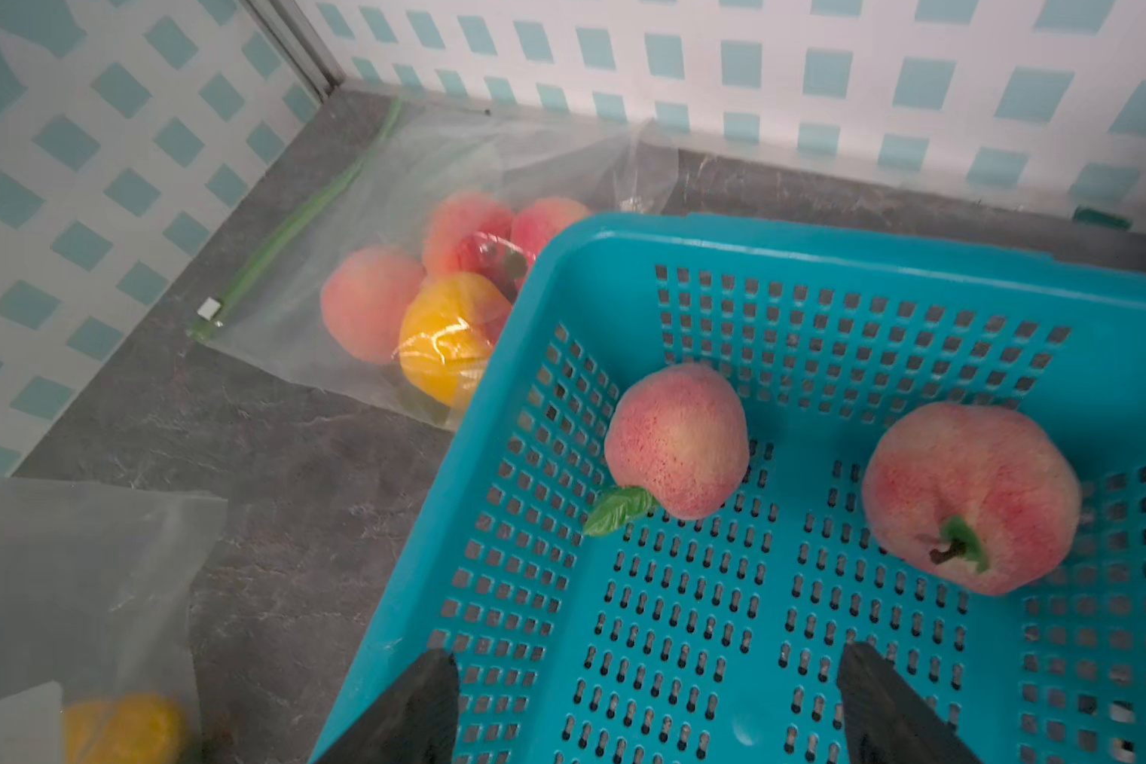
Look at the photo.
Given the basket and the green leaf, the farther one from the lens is the green leaf.
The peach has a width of 6.9 cm.
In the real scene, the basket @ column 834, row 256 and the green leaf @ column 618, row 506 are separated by 15.0 cm, point to point.
